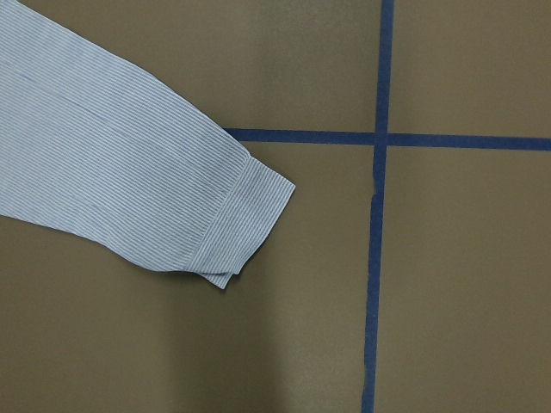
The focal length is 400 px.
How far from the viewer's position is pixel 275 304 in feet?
1.077

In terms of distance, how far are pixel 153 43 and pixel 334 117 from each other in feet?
0.526

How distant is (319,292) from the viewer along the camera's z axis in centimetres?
32.5

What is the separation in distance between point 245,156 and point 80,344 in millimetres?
212

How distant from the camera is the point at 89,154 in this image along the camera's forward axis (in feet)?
1.087

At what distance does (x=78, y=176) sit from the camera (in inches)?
13.06

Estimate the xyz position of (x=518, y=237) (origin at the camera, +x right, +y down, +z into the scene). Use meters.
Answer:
(0.193, 0.026, 0.316)

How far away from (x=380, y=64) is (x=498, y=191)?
0.138 metres

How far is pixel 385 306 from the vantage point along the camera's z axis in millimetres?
322

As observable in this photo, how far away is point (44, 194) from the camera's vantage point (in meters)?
0.333

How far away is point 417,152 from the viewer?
0.318 meters

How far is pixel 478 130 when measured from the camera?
315 mm

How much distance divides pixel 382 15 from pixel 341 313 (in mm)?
241

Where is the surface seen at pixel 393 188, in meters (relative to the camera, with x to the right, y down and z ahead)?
(0.093, -0.013, 0.320)

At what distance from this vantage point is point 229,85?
32.5 centimetres

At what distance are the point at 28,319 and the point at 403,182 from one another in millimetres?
333

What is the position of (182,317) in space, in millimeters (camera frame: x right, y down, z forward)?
(-79, 94, 333)

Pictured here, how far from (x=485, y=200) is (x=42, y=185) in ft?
1.189
